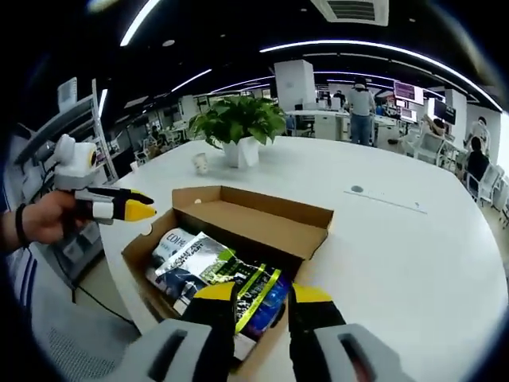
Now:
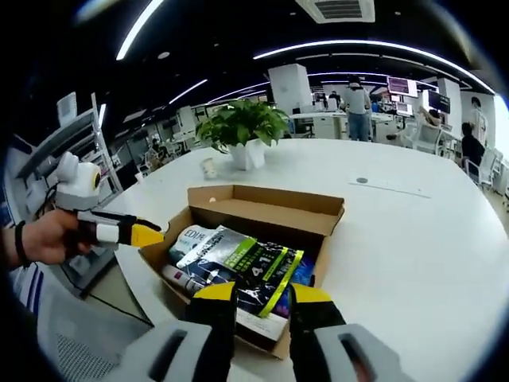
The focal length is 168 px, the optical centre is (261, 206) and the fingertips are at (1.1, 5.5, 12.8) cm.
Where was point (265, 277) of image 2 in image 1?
[238, 295]
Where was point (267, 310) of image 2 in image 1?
[238, 329]
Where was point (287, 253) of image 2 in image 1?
[264, 271]
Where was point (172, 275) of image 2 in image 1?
[154, 279]
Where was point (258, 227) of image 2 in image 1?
[237, 238]
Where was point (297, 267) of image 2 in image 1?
[272, 286]
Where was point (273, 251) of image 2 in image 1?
[250, 267]
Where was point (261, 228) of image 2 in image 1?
[240, 240]
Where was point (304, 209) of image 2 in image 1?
[291, 219]
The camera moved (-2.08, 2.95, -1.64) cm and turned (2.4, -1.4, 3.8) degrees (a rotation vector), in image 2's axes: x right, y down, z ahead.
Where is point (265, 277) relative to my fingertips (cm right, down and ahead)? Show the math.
In image 1: (238, 295)
Lens distortion: too large to triangulate
Depth ≈ 19.5 cm
Right of the camera ≈ 0.4 cm
Down from the camera ≈ 8.8 cm
From the fingertips = (right, down, depth) − fingertips = (0.4, 8.8, 19.5) − (1.1, 5.5, 12.8) = (-0.7, 3.3, 6.7) cm
Would closing now pinch that exact spot? no
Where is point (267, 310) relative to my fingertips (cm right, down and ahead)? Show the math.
In image 1: (238, 329)
Lens distortion: too large to triangulate
Depth ≈ 15.4 cm
Right of the camera ≈ 0.6 cm
Down from the camera ≈ 11.1 cm
From the fingertips = (right, down, depth) − fingertips = (0.6, 11.1, 15.4) − (1.1, 5.5, 12.8) = (-0.5, 5.6, 2.6) cm
Would closing now pinch that exact spot? no
